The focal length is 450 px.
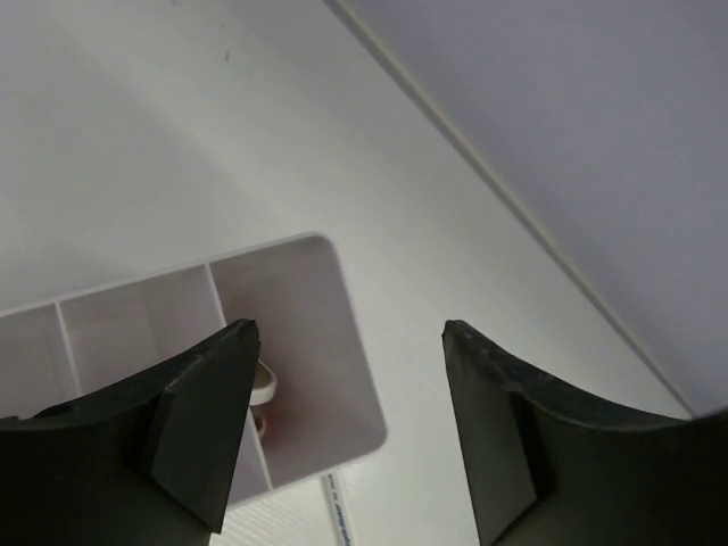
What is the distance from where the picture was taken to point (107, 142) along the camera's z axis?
0.901 feet

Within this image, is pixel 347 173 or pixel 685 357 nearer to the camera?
pixel 347 173

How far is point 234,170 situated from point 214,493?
0.851ft

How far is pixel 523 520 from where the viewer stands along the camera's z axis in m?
0.08

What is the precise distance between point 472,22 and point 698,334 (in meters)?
0.53

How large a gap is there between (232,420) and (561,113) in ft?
1.54

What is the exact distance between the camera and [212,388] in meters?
0.11

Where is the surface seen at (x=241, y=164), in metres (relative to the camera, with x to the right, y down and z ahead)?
(-0.093, -0.085, 0.327)

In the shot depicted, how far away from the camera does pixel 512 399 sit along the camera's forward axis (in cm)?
8.2

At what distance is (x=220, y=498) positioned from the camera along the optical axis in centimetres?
11.1

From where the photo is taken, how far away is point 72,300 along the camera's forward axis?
16.3cm

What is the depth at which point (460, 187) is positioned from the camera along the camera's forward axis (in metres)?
0.48

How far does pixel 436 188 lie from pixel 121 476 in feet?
1.38

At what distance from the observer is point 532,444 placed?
72 millimetres

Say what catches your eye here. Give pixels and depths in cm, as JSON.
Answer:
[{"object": "box", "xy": [349, 330], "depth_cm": 19.1}]

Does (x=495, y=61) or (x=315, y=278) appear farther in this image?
(x=495, y=61)

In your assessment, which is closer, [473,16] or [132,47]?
[132,47]

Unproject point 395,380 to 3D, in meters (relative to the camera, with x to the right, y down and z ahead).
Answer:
(0.023, 0.083, 0.365)
